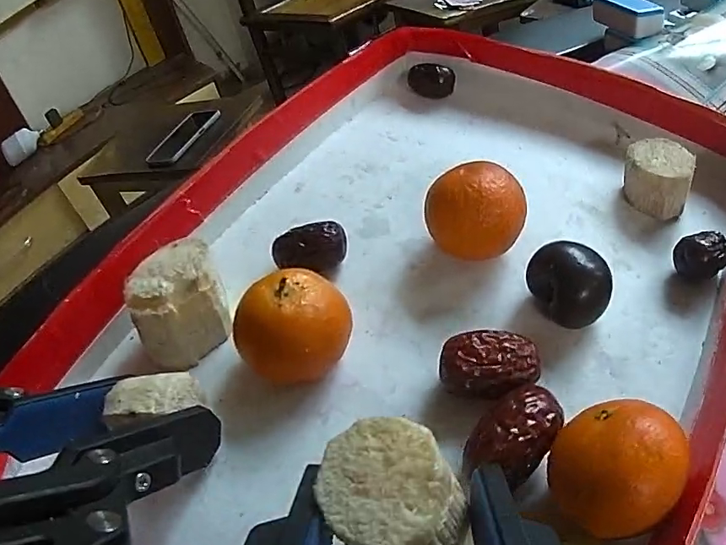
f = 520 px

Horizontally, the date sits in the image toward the right.
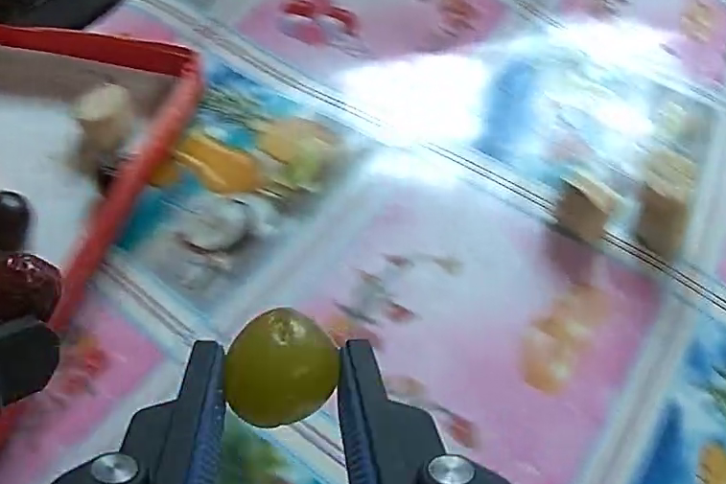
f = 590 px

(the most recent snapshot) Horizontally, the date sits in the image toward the left.
